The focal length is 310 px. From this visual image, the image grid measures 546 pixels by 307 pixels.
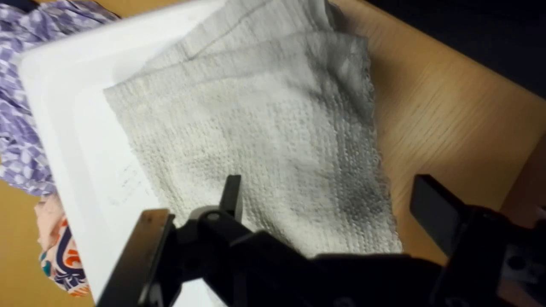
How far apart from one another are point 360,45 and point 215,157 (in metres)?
0.128

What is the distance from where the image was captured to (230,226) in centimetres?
10.9

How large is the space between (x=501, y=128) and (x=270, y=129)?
0.843ft

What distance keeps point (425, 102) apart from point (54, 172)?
377mm

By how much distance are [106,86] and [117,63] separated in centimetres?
2.2

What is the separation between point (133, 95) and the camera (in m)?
0.235

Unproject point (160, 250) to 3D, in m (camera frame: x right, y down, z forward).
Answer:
(-0.034, 0.029, 0.095)

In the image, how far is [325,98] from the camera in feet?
0.659

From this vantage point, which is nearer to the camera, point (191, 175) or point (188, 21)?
point (188, 21)

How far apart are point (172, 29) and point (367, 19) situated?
0.210 m

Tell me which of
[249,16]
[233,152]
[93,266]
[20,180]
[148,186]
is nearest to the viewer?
[249,16]

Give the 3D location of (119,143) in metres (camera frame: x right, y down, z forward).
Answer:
(-0.130, -0.009, 0.267)

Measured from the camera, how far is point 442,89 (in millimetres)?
326

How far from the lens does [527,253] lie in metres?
0.112

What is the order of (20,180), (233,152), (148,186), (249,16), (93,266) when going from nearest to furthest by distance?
(249,16), (233,152), (148,186), (93,266), (20,180)

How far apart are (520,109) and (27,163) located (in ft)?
1.890

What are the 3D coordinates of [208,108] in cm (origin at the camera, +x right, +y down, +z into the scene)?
(-4.6, -3.3, 22.7)

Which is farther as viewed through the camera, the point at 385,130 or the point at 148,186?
the point at 385,130

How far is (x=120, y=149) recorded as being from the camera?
0.269 metres

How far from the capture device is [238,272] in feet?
0.313

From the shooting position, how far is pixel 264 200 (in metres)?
0.231

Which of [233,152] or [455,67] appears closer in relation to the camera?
[233,152]

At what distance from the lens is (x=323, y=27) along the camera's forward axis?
7.85 inches
